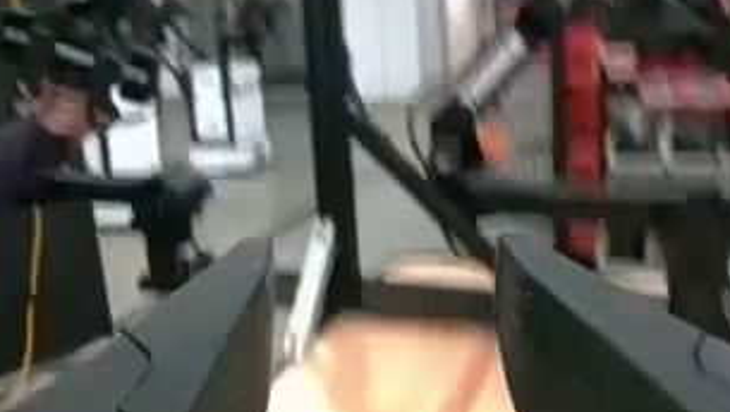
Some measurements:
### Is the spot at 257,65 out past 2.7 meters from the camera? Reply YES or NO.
YES

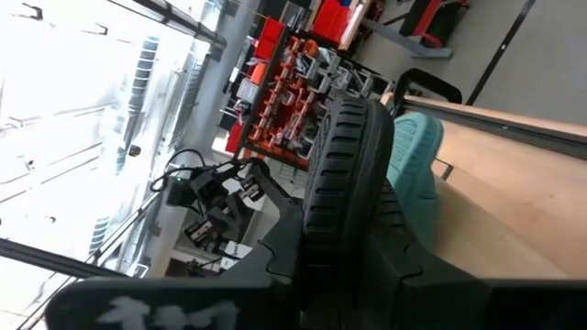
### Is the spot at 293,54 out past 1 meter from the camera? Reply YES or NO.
YES

